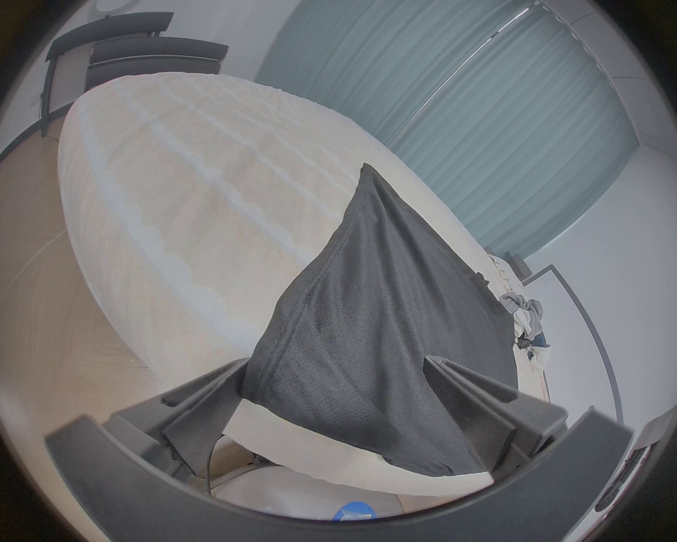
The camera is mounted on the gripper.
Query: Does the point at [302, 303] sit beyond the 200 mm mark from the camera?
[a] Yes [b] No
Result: [b] No
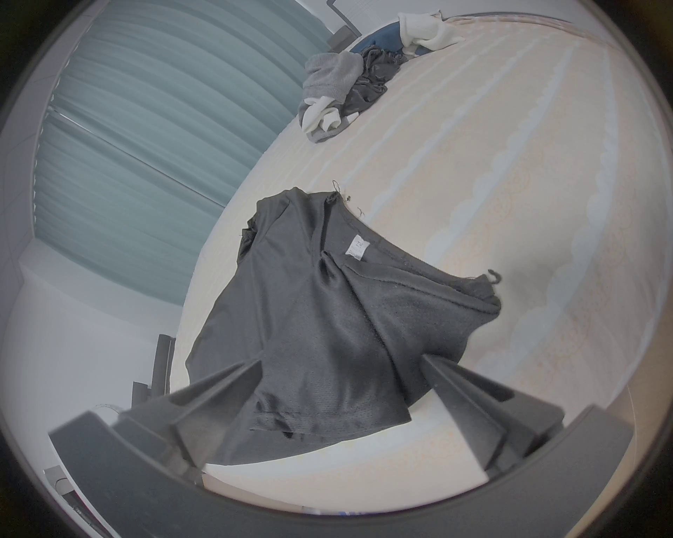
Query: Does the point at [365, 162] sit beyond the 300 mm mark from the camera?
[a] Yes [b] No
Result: [b] No
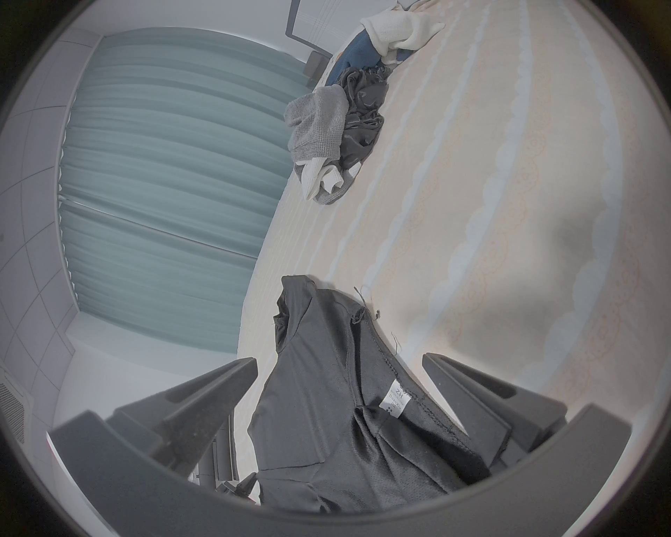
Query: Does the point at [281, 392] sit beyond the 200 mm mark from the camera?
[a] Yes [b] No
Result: [a] Yes
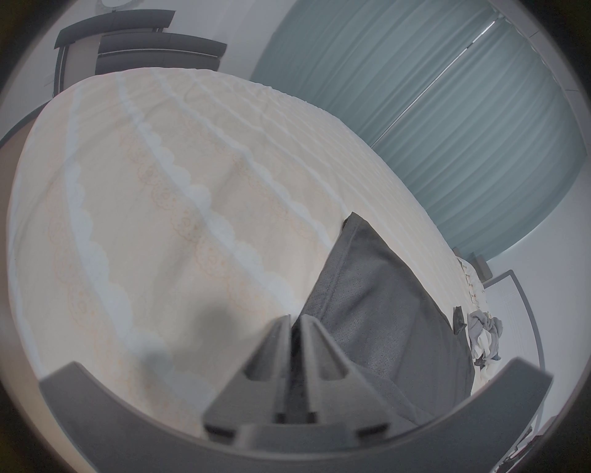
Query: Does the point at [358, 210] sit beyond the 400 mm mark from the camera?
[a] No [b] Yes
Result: [a] No
